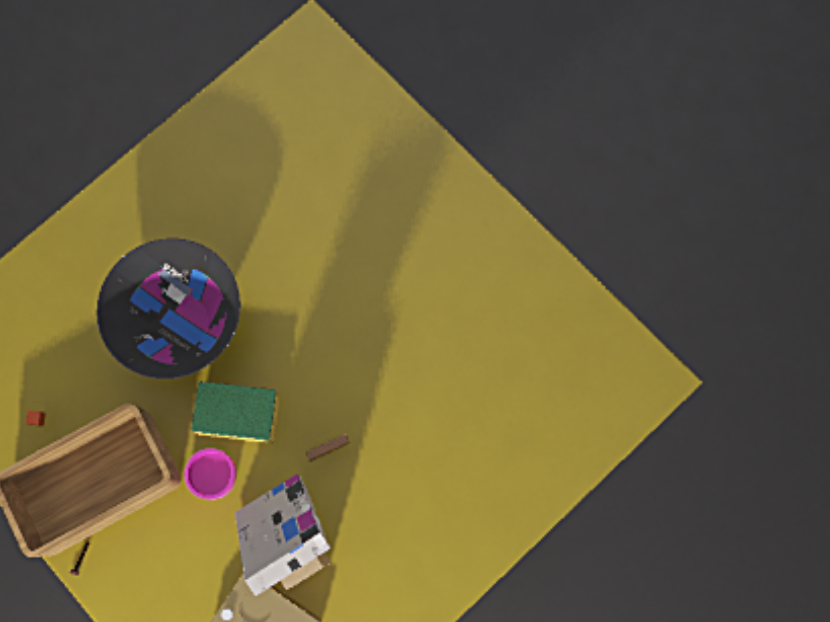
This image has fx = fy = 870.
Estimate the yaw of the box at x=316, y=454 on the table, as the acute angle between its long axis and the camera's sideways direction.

25°.

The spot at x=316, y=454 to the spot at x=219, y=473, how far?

5.2 inches.

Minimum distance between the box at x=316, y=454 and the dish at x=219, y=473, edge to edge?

3.7 inches.

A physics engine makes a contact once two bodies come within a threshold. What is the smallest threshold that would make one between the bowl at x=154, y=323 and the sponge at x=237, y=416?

0.9 inches.

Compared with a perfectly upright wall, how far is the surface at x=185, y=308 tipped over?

89°.

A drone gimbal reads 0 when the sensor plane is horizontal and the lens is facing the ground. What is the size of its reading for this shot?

14°.

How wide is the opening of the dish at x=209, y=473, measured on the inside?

2.2 inches.

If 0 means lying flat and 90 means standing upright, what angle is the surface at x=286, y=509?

64°.

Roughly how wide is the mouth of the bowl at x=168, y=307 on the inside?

7.2 inches.

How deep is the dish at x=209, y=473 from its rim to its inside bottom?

0.7 inches.

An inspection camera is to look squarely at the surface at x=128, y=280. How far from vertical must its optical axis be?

55°.

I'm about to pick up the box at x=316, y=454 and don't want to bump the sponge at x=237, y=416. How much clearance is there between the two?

1.8 inches.

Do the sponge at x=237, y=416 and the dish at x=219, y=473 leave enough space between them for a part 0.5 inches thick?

Yes.

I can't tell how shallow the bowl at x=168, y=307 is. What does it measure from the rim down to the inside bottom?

2.9 inches.

